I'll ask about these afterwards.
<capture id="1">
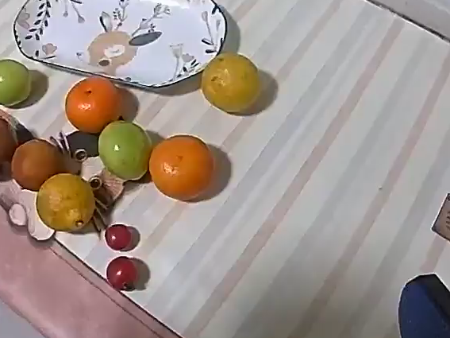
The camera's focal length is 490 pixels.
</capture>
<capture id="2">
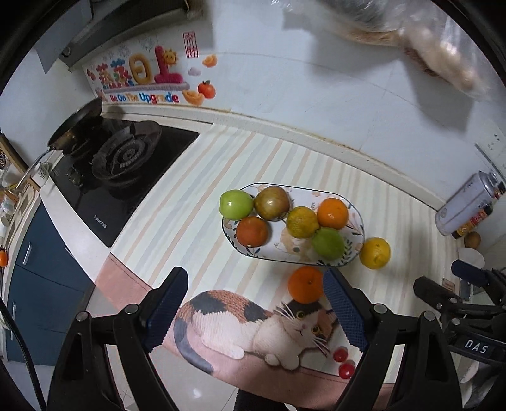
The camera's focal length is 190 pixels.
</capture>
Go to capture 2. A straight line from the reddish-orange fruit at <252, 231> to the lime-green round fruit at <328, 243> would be 5.1 inches long.
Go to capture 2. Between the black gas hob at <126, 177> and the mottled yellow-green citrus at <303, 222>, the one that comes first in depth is the mottled yellow-green citrus.
